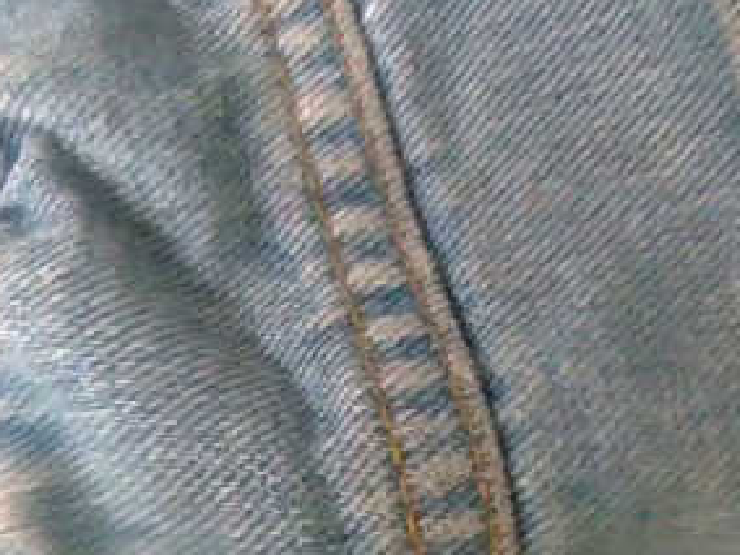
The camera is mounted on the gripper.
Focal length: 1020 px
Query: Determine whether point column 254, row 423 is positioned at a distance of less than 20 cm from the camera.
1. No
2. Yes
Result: 2
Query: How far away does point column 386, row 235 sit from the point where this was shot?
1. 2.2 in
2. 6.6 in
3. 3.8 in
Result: 3
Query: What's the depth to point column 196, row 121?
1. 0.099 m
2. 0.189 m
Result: 1
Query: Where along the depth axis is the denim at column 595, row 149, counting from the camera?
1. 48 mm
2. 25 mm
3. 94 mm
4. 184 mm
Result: 3
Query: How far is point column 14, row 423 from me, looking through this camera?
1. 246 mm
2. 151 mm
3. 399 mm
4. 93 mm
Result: 4
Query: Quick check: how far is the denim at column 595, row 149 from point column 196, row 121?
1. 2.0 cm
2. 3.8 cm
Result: 2
